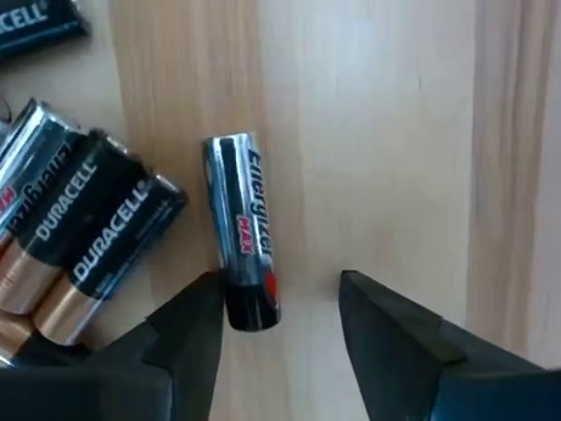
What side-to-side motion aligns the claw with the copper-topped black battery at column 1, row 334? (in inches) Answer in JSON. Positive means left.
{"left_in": 3}
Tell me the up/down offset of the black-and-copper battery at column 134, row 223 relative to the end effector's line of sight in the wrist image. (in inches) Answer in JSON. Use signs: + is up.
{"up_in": 1}
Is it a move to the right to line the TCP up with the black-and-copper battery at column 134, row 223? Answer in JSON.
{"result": false}
